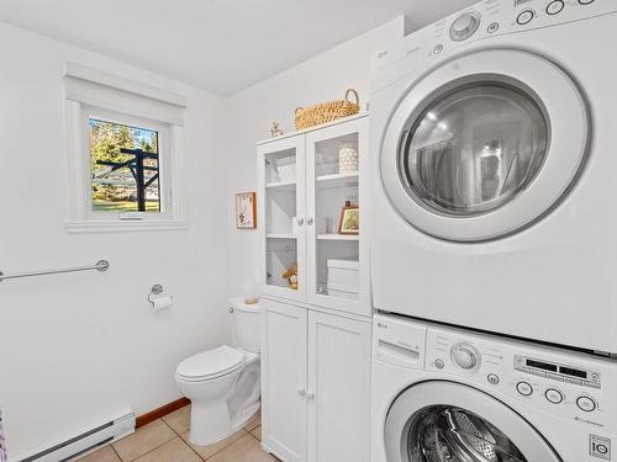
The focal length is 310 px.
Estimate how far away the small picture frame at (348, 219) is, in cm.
142.0
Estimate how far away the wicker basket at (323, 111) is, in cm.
147.4
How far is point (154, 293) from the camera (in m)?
2.076
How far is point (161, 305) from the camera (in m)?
2.029
